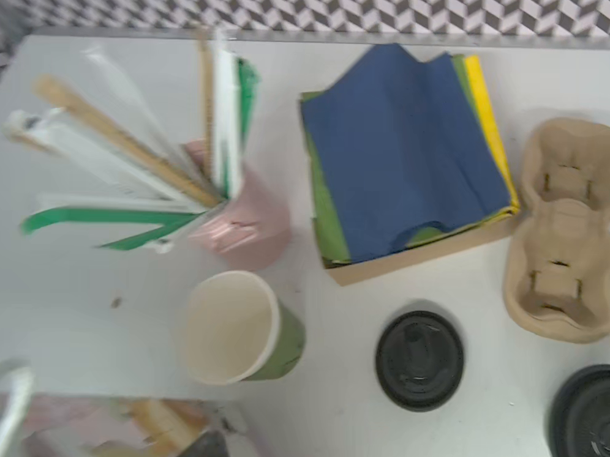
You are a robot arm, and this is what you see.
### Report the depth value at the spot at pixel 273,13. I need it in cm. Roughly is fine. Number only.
60

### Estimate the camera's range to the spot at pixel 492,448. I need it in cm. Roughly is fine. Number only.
36

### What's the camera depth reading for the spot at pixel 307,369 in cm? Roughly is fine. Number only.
44

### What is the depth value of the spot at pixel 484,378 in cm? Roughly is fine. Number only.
38

